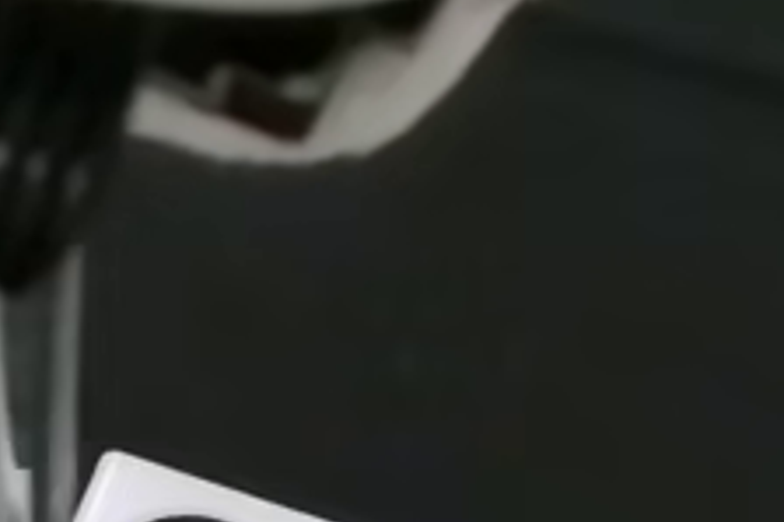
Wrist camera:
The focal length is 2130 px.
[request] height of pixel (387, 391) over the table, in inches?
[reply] Approx. 0.0 in.
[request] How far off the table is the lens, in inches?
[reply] Approx. 15.0 in.
